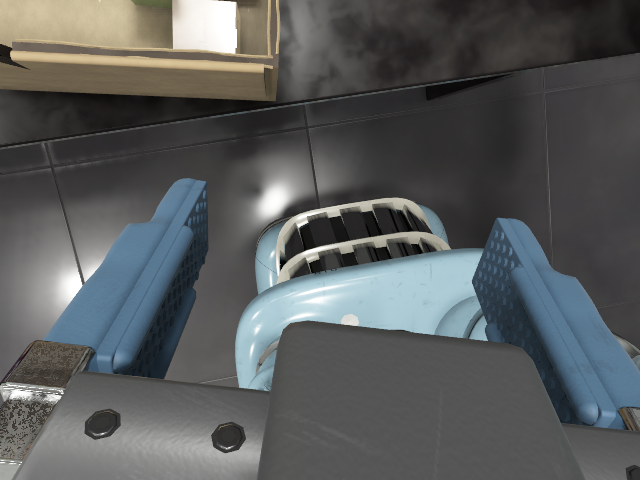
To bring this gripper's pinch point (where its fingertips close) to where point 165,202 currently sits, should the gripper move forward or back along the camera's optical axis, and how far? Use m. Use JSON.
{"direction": "back", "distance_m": 0.024}

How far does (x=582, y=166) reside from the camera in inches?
47.35

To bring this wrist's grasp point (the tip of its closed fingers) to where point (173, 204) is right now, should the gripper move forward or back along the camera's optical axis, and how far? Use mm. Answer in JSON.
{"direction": "back", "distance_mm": 25}

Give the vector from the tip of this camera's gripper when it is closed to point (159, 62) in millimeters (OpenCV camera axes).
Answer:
(-94, -92, 86)

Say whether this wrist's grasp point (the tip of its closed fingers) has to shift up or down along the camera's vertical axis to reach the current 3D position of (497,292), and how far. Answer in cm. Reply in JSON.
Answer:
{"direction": "down", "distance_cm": 1.9}

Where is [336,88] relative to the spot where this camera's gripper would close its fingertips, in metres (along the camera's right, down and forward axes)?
(0.006, -0.141, 0.277)

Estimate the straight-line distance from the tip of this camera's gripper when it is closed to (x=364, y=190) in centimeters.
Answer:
101.1

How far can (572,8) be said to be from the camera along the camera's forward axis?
443mm

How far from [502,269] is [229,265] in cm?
105.5

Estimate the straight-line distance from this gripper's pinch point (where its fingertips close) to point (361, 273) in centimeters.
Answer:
56.1

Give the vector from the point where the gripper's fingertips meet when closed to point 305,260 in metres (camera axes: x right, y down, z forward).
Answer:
(-0.037, 0.041, 0.718)

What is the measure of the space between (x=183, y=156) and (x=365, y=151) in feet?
1.446

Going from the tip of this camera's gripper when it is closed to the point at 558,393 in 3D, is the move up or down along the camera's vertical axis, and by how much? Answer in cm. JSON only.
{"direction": "down", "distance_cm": 3.7}

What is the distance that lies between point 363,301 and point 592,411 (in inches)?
24.53

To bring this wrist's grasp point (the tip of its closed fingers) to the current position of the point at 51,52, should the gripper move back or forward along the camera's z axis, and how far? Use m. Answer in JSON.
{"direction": "forward", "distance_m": 0.082}

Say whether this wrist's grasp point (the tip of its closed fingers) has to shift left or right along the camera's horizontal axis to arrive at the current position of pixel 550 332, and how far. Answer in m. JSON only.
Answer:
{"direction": "right", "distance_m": 0.045}

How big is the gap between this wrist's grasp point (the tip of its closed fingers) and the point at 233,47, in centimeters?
27.5

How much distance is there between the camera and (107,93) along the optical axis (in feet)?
1.344

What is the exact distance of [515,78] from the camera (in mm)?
1142

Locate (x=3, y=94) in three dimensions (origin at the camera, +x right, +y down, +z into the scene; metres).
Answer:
(-0.280, -0.129, 0.406)
